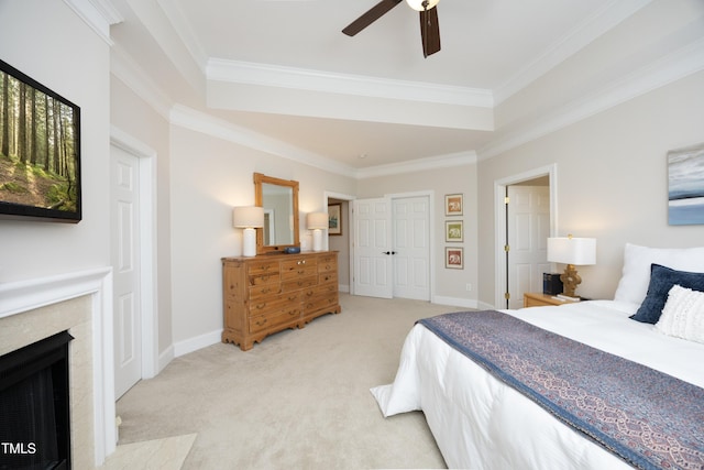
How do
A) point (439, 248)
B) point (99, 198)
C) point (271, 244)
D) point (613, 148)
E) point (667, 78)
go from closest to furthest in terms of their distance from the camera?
point (99, 198) < point (667, 78) < point (613, 148) < point (271, 244) < point (439, 248)

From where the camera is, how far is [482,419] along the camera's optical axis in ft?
3.73

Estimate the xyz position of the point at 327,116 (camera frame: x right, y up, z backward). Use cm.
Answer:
(-27, 131, -311)

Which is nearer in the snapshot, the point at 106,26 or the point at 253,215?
the point at 106,26

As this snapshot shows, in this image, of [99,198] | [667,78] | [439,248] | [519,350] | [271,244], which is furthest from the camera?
[439,248]

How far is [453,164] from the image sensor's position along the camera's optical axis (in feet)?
15.6

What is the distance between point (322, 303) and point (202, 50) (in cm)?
323

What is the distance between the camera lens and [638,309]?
1769mm

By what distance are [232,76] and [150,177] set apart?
1.31m

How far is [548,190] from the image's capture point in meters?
4.21

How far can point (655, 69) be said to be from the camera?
2217 mm

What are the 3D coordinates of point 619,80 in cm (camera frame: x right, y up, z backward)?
(231, 133, -244)

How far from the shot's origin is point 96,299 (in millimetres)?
1442

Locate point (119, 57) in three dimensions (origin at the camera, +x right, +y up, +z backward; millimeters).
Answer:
(-1613, 1228, -1955)

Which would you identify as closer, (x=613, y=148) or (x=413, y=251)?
(x=613, y=148)

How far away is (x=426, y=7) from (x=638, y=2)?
1688 mm

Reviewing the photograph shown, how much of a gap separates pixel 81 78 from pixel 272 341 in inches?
107

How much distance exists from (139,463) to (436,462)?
61.5 inches

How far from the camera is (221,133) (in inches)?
128

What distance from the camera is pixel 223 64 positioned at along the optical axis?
2799 mm

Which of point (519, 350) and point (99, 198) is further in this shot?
point (99, 198)

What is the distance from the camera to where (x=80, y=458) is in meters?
1.35

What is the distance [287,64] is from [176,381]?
312cm
